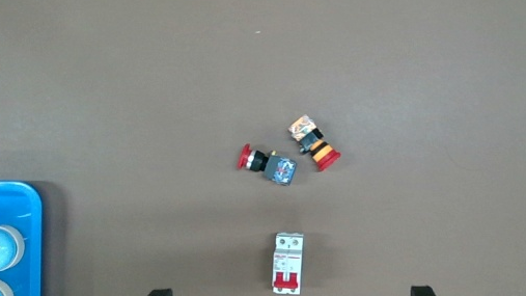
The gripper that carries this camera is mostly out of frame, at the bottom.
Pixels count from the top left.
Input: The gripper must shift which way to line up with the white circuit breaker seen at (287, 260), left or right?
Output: left
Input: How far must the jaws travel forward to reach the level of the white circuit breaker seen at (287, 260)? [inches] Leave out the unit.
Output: 13.4
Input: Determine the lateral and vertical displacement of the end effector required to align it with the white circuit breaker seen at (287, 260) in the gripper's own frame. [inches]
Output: 1.0 to the left; 4.9 down
